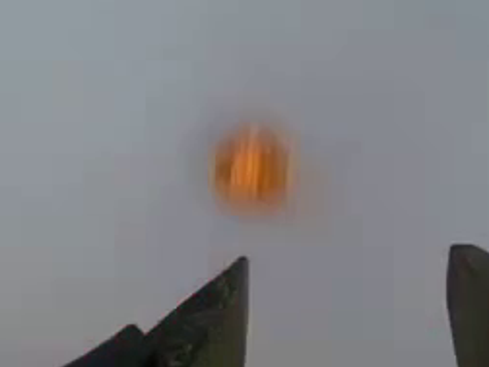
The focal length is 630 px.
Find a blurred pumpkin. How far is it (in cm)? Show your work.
Position in the image: (253, 166)
Edge pixels: (252, 123), (252, 212)
Size in pixels = 212 - 123 = 89 px
True size ≈ 2.7 cm
Distance from the camera = focal length × true size / size in pixels = 630 × 2.7 / 89 = 19.1 cm
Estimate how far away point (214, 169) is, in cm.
19.0
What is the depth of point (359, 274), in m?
0.20
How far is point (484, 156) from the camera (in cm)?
19.5
